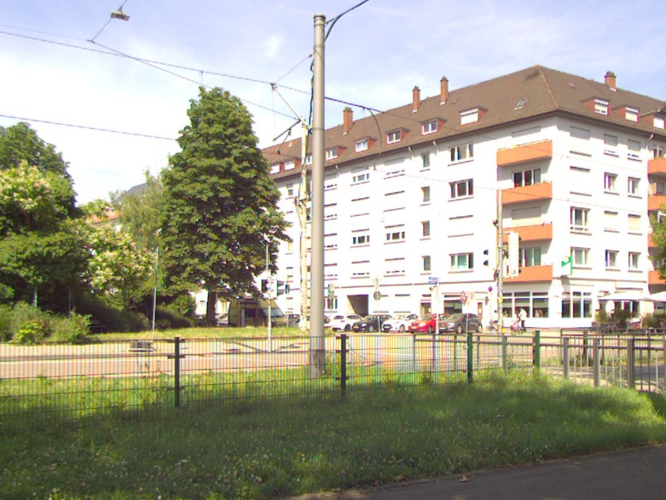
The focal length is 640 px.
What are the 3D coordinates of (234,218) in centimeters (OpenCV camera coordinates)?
(-635, -186, 4079)

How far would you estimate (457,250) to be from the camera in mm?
52896

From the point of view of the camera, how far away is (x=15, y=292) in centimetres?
3173

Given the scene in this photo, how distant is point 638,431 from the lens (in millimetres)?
7031

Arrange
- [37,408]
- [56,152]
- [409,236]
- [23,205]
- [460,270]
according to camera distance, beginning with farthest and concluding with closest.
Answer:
[56,152] → [409,236] → [460,270] → [23,205] → [37,408]

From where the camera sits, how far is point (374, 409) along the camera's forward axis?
852cm

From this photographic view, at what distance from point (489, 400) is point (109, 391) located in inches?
233

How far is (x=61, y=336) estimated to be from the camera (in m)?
27.4

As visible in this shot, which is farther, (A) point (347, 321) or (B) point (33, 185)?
(A) point (347, 321)

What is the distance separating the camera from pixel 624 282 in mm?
51201

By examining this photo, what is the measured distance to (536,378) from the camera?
11.6 meters

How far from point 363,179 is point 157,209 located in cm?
2261

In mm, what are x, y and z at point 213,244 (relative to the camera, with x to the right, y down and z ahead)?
(-7784, -286, 41245)

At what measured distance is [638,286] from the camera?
172ft

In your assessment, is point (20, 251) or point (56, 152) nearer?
point (20, 251)

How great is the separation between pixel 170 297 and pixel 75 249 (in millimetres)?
13604

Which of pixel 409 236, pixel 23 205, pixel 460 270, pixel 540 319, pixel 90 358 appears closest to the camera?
pixel 90 358

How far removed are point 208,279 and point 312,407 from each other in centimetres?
3387

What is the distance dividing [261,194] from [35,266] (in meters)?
18.6

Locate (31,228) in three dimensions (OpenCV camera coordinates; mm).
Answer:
(-14506, -988, 30197)

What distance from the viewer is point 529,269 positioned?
47148mm

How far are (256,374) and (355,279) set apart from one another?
154ft

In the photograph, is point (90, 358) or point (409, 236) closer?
point (90, 358)
